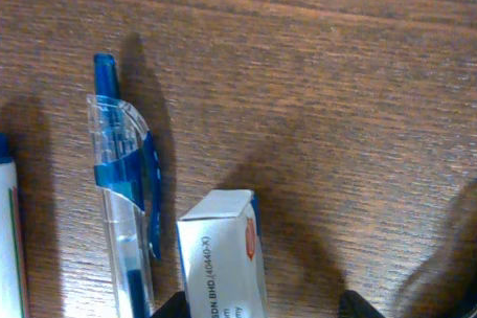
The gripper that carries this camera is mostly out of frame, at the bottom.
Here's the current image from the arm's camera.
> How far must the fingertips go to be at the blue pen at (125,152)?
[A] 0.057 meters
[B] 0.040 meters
[A] 0.057 meters
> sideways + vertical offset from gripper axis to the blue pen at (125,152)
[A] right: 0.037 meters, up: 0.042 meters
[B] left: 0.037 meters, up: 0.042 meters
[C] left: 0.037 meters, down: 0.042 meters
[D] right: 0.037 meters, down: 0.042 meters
[B] left: 0.037 meters, up: 0.042 meters
